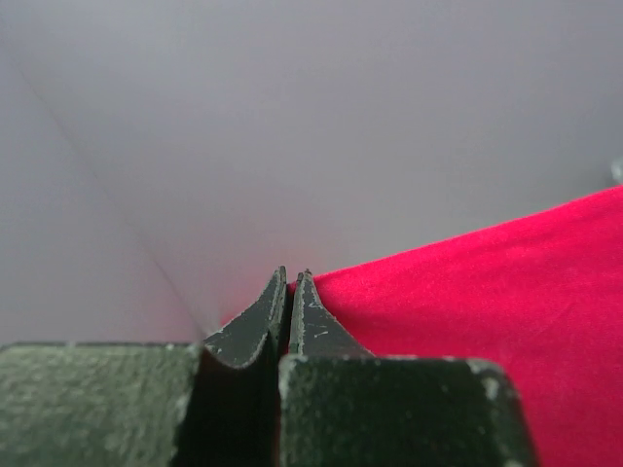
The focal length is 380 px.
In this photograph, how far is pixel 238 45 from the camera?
0.584 metres

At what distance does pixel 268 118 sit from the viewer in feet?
2.131

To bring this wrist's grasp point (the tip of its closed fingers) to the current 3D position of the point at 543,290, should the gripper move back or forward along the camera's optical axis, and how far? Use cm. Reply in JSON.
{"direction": "forward", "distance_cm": 8.0}

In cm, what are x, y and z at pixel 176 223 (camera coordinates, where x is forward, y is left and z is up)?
(73.1, 25.6, 2.4)

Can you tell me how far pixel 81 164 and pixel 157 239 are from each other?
19.3cm

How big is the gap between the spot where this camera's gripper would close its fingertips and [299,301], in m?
0.038

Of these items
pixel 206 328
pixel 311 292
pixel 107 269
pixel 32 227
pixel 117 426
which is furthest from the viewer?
pixel 206 328

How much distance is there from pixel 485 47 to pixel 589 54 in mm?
202

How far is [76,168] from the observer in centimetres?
59.9

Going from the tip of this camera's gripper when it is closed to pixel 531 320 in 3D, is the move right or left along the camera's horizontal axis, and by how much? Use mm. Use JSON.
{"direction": "right", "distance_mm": 141}

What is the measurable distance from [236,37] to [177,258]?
429 mm

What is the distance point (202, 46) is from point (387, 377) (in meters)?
0.647

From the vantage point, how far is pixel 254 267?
81.2cm

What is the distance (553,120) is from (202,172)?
672 mm

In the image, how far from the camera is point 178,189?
0.696 meters

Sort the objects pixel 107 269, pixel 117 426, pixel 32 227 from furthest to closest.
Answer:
1. pixel 107 269
2. pixel 32 227
3. pixel 117 426

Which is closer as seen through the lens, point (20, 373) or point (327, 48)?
point (20, 373)

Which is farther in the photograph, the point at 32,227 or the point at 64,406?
the point at 32,227

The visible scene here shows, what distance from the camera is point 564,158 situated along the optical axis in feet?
2.547

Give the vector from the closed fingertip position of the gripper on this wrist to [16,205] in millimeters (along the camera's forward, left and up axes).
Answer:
(298, 343, 54)

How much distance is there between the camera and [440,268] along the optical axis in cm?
21.8

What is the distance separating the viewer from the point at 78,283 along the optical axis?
0.508 m

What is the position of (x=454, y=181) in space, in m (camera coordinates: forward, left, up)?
(0.768, -0.291, 0.110)

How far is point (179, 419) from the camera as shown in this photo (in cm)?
3.4

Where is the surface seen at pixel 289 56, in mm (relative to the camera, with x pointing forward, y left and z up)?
(604, 33, 285)

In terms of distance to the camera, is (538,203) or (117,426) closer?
(117,426)

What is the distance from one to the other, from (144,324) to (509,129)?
2.477 feet
